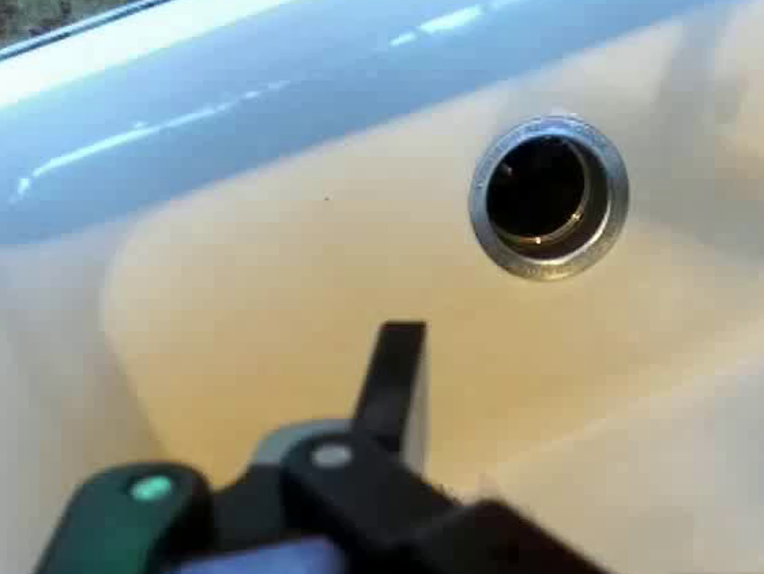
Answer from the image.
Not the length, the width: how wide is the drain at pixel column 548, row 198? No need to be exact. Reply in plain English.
My estimate is 11 cm.
